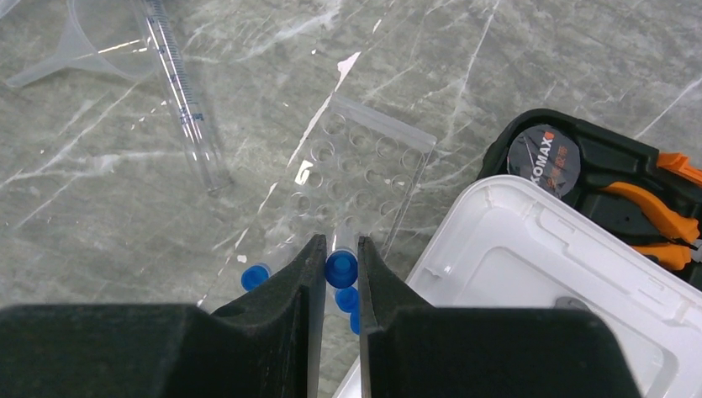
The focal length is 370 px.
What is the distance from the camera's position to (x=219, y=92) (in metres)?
0.269

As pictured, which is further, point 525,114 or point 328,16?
point 328,16

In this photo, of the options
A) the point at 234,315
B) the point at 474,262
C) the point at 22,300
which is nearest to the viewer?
the point at 234,315

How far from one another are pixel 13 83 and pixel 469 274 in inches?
13.55

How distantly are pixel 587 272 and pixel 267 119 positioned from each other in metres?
0.243

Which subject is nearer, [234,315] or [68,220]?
[234,315]

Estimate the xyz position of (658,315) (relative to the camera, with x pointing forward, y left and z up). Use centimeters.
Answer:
(23.6, -20.4, -7.7)

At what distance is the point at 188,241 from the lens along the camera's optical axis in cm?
27.0

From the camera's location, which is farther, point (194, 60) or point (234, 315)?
point (194, 60)

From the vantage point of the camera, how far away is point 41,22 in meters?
0.265

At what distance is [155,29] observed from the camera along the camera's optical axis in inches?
10.53

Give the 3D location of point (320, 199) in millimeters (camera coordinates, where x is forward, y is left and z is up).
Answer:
(271, 22, -1)

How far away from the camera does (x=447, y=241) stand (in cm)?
23.0

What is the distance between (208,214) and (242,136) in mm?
63

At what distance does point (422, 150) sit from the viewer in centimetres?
27.3

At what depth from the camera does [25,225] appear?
0.873 ft

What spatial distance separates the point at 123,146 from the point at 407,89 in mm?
214

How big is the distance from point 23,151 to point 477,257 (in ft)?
1.080

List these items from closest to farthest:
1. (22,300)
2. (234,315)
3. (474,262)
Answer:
(234,315), (474,262), (22,300)

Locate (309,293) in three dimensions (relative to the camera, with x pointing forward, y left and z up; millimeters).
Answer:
(88, 10, -23)

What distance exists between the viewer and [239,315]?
0.234ft

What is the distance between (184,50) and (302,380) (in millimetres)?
266

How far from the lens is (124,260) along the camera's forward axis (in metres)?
0.268
